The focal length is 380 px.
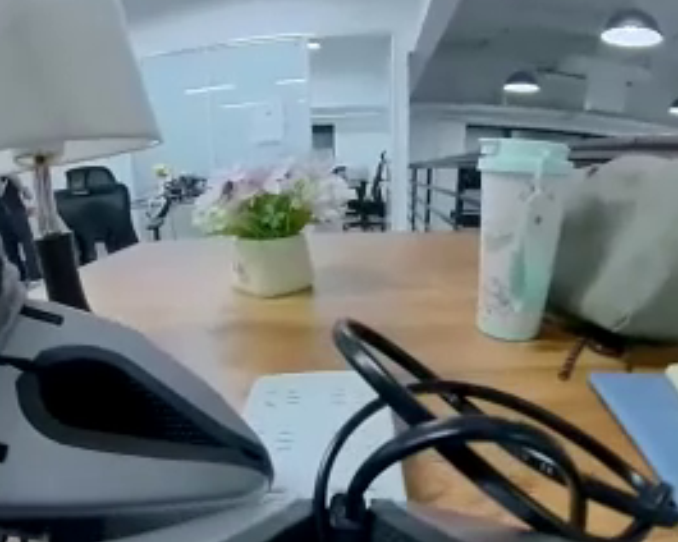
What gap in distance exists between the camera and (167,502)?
0.094m

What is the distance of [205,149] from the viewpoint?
13.071 feet

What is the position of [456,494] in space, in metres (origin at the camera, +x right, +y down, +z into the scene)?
(0.063, 0.118, 0.180)

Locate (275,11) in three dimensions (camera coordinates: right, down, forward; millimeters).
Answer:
(-636, -2604, 3517)

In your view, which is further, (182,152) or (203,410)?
(182,152)

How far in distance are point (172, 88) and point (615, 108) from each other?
18.593ft

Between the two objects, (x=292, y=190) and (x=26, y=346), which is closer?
(x=26, y=346)

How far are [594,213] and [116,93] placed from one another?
1.395 ft

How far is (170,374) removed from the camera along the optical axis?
13.8 centimetres

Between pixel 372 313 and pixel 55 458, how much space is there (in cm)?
37.3

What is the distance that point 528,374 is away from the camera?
29.5 centimetres

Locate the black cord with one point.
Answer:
(479, 423)

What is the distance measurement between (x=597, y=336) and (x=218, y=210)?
44.5cm

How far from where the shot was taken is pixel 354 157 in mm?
4520

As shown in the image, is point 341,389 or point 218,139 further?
point 218,139

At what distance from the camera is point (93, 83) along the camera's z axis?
0.712 ft

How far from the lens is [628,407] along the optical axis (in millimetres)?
225

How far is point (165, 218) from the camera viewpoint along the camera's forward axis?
9.428 ft
